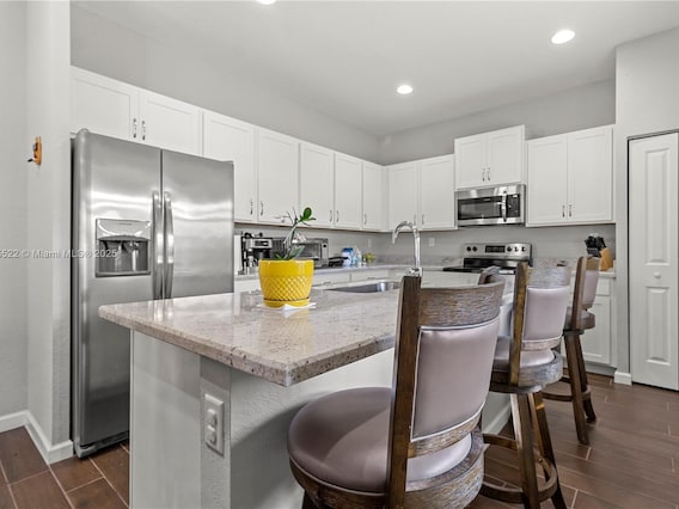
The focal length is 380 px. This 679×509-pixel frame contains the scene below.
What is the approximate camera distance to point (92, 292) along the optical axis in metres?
2.14

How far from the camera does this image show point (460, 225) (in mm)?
4554

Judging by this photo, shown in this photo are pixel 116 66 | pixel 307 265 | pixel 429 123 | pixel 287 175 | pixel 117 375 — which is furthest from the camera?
pixel 429 123

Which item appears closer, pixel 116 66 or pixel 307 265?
pixel 307 265

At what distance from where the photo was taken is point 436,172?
15.7ft

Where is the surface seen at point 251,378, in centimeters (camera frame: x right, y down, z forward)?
(-20, 29, 89)

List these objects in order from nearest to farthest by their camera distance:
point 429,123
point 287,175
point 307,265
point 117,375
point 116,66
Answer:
point 307,265, point 117,375, point 116,66, point 287,175, point 429,123

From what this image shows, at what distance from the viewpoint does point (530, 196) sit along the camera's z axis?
405cm

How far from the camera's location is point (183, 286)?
2501 mm

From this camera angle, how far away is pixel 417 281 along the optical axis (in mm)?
678

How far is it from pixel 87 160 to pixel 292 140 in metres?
2.18

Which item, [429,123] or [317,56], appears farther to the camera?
[429,123]

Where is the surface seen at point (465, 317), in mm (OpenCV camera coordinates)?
(244, 121, 730)

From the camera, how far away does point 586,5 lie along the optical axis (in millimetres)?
2719

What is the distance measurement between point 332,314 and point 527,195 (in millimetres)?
3695

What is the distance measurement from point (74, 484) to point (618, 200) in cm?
426

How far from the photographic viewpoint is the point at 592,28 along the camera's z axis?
2.99 m

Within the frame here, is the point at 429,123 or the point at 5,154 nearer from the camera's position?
the point at 5,154

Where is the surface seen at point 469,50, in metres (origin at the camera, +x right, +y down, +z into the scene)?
(1.15, -1.80, 3.33)

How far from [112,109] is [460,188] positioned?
3546 mm

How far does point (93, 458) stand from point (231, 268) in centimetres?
133

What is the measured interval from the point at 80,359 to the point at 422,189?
4.01 m

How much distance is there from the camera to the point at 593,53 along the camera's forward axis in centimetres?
335
